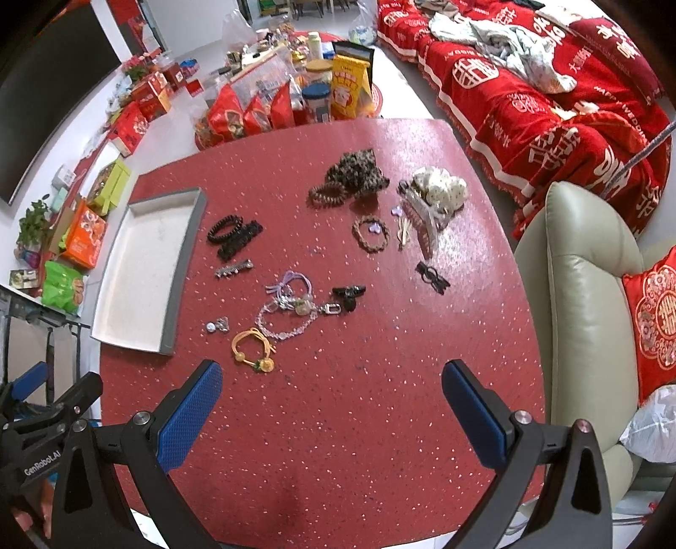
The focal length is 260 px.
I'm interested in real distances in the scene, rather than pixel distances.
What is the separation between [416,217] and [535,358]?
0.948ft

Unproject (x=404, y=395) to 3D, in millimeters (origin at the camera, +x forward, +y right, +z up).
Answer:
(296, 91, -133)

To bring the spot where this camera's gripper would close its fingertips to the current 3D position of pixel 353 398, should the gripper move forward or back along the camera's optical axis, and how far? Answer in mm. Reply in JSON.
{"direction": "forward", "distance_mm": 170}

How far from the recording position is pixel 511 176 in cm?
78.9

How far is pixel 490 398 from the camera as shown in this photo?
0.074 m

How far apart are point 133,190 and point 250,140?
12.93 inches

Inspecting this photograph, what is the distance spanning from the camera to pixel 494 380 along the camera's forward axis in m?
0.286

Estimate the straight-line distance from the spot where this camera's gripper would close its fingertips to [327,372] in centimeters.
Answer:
19.7

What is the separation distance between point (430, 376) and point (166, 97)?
9.435 feet

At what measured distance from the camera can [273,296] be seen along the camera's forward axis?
35.4 cm

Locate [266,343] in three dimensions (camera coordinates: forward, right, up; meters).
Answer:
(0.326, -0.084, -0.072)

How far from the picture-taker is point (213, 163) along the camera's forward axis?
46.4 centimetres

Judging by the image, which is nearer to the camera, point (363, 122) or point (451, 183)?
point (451, 183)

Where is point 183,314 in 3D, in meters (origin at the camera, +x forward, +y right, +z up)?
(0.355, -0.229, -0.041)

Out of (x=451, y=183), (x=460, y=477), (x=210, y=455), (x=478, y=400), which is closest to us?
(x=478, y=400)

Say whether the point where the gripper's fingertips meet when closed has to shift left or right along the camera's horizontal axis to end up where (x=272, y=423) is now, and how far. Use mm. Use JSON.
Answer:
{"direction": "left", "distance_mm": 76}

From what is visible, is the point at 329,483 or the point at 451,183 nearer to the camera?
the point at 329,483

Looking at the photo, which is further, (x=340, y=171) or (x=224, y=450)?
(x=340, y=171)

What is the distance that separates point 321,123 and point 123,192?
170.4 cm

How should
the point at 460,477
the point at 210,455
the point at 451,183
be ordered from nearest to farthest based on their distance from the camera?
1. the point at 460,477
2. the point at 210,455
3. the point at 451,183

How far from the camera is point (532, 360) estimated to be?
287mm

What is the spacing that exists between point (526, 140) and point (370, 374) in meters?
0.989

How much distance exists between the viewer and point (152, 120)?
164.3cm

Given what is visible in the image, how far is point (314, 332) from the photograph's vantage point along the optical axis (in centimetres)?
33.2

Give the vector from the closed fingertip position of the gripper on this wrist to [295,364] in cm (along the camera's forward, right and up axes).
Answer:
(19.0, -4.6, -6.0)

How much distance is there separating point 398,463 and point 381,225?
1.092 ft

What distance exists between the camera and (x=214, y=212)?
41.6 centimetres
